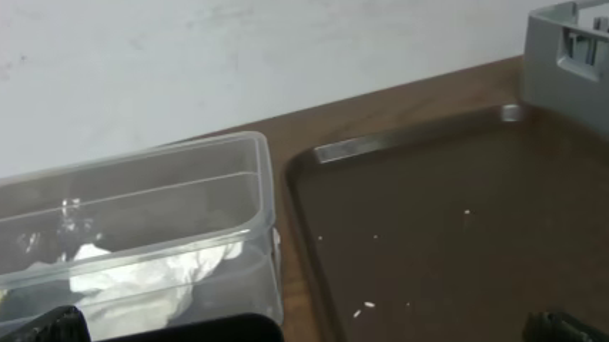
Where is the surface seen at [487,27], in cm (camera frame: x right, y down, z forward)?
(26.1, -20.5, 65.5)

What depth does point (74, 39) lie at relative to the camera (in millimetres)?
530

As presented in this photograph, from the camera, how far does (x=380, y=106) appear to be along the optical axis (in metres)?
0.607

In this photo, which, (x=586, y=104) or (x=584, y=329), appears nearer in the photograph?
(x=584, y=329)

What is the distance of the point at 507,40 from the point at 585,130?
10.51 inches

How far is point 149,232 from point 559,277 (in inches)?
12.40

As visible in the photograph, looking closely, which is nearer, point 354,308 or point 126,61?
point 354,308

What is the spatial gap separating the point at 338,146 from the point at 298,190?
77mm

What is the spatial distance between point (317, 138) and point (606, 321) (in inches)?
13.74

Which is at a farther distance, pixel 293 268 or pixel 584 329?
pixel 293 268

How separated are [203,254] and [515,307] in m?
0.200

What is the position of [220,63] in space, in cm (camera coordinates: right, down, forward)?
(-10.6, -13.6, 58.4)

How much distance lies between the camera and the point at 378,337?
0.959ft

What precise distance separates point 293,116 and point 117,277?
0.400 meters

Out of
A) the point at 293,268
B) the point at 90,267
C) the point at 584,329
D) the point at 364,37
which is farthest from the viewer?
the point at 364,37

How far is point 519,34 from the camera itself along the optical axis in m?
0.673

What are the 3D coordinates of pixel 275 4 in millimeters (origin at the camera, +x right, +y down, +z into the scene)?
(-35, -205, 570)

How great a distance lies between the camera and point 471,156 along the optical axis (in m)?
0.462

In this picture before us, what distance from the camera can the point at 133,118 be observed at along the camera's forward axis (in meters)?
0.588

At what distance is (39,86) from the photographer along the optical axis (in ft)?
1.780

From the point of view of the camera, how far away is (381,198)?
1.389 feet

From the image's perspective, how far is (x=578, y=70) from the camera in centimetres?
46.1

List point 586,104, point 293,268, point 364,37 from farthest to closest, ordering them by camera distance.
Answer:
point 364,37 → point 586,104 → point 293,268
